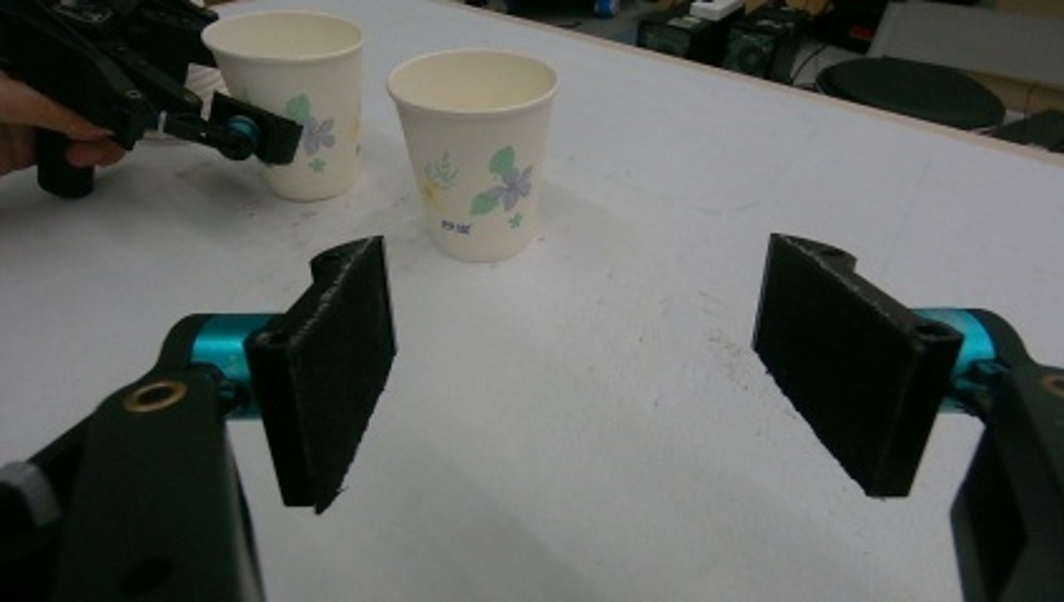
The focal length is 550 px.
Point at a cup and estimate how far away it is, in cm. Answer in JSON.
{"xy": [470, 94], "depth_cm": 26.1}
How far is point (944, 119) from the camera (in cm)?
91.8
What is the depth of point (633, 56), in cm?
48.6
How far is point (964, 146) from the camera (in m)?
0.366
